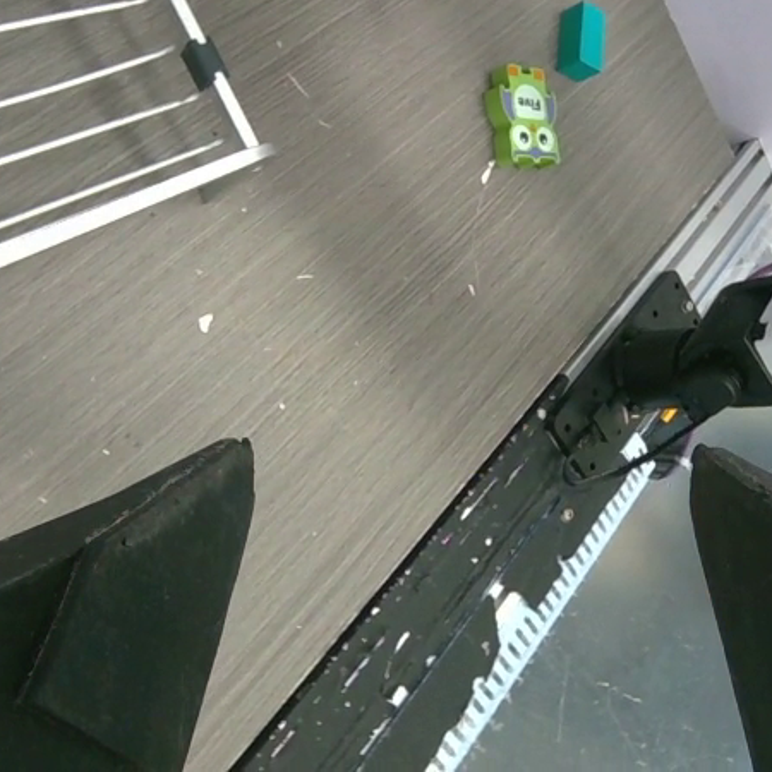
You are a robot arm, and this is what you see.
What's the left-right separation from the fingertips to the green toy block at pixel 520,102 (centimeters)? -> right 3.0 centimeters
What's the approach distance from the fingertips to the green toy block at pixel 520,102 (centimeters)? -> 39.9 centimeters
